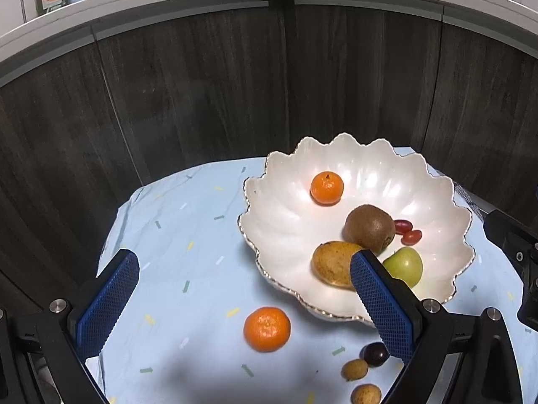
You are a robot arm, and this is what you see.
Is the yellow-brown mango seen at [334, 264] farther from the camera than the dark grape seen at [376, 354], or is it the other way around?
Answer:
yellow-brown mango
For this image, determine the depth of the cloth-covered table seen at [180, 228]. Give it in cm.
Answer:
34.6
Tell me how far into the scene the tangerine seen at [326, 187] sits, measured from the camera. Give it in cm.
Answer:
33.2
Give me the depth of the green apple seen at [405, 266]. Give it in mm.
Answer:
209
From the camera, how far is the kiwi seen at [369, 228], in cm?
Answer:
25.2
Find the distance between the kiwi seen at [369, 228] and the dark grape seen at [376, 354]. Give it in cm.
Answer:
13.3
